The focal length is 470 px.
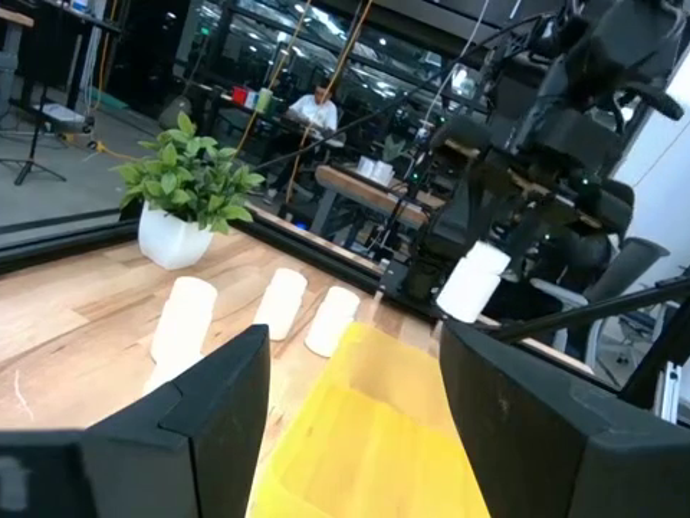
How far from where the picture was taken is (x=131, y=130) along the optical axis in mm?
4086

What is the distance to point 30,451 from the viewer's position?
0.109 feet

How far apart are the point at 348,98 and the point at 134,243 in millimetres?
3187

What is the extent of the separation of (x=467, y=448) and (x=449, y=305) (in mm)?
378

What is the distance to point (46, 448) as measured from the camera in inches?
1.32

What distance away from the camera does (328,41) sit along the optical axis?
3.499 meters

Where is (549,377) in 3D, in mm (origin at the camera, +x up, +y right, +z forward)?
(-19, 33, 77)

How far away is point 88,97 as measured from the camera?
356.4 centimetres

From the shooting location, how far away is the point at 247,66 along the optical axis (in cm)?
369.4

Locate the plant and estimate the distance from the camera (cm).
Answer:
(187,182), 50.4 cm

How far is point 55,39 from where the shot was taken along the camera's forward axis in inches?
127.82

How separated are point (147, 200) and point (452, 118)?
0.332 m

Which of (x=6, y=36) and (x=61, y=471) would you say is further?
(x=6, y=36)

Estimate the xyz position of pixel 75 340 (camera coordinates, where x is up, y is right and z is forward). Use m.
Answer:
(-0.065, -0.217, 0.360)

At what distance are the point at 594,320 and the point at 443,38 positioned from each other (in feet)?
10.121

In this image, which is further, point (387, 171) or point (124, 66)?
point (124, 66)

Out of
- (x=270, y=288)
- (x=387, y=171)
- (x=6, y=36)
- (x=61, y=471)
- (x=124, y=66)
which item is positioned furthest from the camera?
(x=124, y=66)

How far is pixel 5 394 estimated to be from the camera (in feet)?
0.931
